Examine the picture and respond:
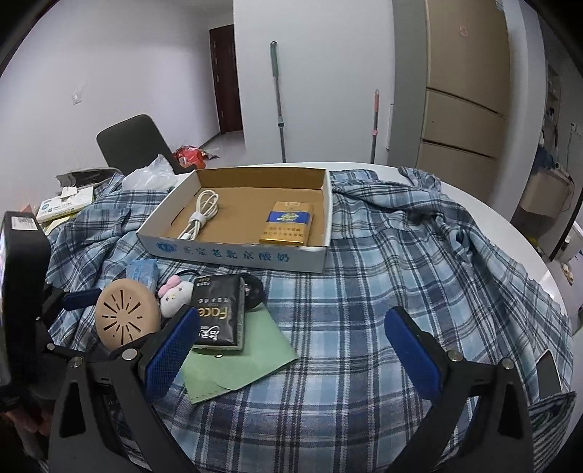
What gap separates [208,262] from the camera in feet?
0.820

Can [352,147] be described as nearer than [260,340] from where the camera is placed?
No

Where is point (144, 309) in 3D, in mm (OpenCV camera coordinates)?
(-131, 60, 164)

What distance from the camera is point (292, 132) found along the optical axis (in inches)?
50.32

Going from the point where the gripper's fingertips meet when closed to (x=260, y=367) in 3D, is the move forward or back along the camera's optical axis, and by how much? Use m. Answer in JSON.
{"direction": "forward", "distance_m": 0.024}

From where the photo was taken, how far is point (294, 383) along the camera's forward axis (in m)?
0.151

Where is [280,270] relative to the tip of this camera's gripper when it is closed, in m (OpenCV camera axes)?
(-0.012, -0.007, 0.114)

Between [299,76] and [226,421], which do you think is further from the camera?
[299,76]

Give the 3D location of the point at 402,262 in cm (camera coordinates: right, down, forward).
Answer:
(13.0, 2.3, 23.7)

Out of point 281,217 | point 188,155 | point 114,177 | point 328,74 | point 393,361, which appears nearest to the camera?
point 393,361

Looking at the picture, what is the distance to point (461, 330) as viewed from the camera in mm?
164

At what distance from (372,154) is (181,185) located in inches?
39.00

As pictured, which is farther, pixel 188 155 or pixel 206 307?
pixel 188 155

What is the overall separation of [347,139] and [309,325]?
4.425ft

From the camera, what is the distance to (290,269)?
23.7 centimetres

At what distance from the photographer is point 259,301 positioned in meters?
0.196

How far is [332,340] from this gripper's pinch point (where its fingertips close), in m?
0.077

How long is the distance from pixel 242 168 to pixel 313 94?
1085 mm

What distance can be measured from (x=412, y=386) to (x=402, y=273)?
0.123 m

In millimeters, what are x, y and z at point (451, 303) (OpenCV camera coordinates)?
(173, 66, 188)

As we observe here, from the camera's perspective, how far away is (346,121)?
1.197 metres

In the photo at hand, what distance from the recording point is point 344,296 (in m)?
0.214

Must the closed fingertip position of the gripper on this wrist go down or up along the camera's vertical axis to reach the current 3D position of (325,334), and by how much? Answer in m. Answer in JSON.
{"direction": "down", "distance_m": 0.044}

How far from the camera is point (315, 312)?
0.664ft

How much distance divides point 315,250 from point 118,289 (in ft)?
0.653

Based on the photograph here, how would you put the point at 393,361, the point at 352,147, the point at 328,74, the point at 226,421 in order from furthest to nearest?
1. the point at 352,147
2. the point at 328,74
3. the point at 393,361
4. the point at 226,421

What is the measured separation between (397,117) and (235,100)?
10.753 feet
